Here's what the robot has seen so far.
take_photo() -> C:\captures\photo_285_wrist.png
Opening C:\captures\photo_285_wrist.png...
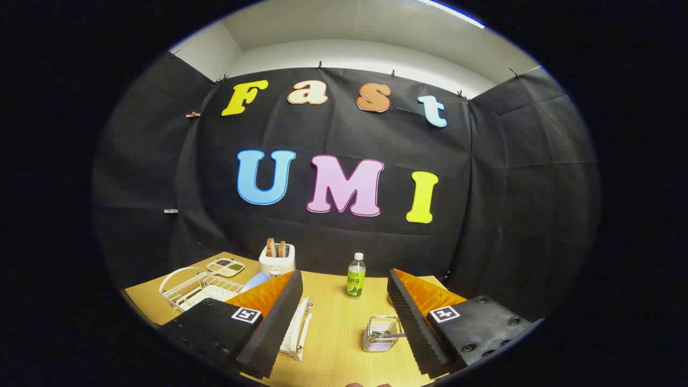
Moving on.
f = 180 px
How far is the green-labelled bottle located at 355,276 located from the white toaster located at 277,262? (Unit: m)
0.258

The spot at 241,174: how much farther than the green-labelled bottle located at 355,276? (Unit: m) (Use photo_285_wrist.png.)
0.242

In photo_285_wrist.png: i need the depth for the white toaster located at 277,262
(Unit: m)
0.501

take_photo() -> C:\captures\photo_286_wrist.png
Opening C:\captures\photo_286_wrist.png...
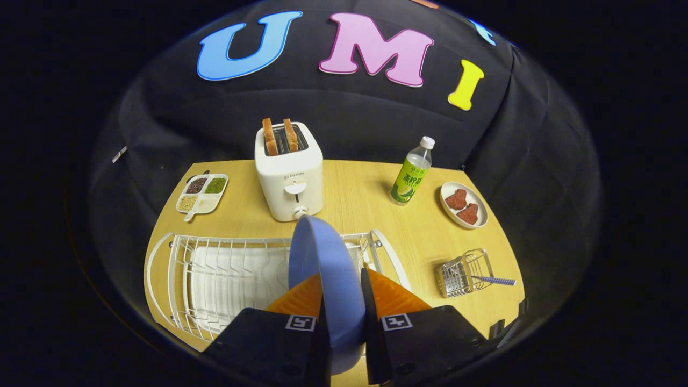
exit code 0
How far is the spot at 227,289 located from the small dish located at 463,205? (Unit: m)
0.664

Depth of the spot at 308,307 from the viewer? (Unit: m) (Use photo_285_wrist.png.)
0.400

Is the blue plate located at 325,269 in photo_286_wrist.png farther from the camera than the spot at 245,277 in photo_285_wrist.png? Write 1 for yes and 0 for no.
0

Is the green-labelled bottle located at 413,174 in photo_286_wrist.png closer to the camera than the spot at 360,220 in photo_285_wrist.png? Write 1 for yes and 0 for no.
1

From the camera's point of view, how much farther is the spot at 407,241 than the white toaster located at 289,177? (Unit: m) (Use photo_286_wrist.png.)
0.113

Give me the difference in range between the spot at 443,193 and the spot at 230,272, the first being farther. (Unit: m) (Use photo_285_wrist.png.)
0.321

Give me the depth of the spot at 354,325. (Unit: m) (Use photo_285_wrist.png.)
0.391

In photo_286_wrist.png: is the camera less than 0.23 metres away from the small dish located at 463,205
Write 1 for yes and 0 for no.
0

